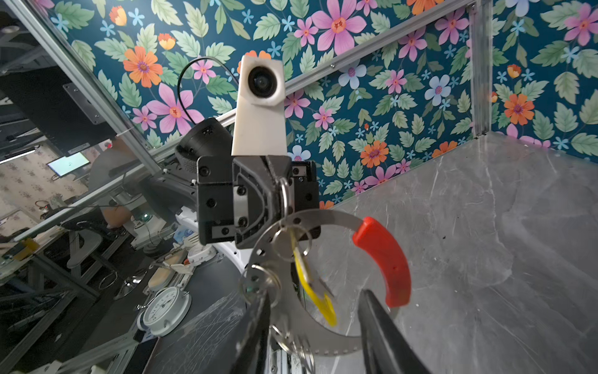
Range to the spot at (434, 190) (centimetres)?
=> ~59.9 centimetres
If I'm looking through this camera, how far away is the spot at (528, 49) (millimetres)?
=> ~529 millimetres
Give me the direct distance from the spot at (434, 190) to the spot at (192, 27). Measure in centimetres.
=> ~75.6 centimetres
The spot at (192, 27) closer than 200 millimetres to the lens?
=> No
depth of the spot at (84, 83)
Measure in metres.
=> ~0.516 metres
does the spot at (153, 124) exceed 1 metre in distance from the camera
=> No
